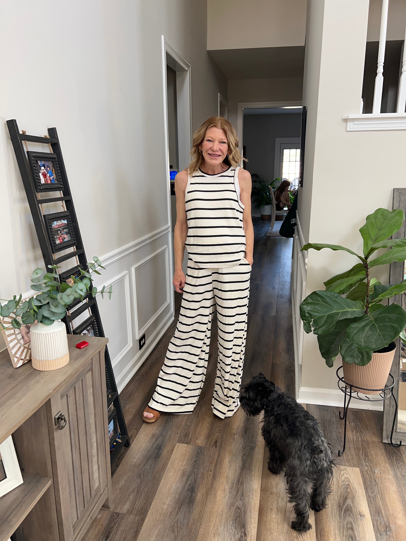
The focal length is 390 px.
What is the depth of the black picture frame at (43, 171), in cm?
147.7
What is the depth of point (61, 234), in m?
1.537
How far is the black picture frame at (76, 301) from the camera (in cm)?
158.0
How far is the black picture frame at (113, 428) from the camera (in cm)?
180.3
